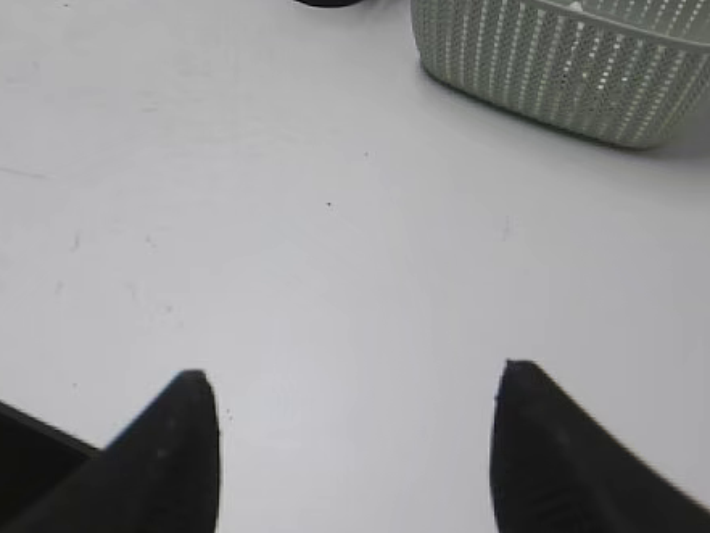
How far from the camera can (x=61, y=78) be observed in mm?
497

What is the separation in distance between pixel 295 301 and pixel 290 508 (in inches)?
4.15

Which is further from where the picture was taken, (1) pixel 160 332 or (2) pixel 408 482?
(1) pixel 160 332

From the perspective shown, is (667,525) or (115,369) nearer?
(667,525)

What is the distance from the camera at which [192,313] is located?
390 millimetres

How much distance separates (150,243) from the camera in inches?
16.40

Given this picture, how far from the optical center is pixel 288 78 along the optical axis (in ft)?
1.659

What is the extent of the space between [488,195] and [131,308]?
20.3 cm

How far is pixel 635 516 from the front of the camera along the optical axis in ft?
0.258

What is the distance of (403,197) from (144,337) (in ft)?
0.526

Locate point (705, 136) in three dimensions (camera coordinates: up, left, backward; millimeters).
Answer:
(80, -214, -482)

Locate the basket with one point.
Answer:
[599,12]

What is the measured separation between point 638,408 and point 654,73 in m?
0.179

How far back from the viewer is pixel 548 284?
0.407 meters

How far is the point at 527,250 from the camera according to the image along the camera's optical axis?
0.421 meters

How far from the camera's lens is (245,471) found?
34.1 cm

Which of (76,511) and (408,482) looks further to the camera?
(408,482)

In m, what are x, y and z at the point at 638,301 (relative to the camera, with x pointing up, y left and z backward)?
(-0.018, -0.144, -0.402)
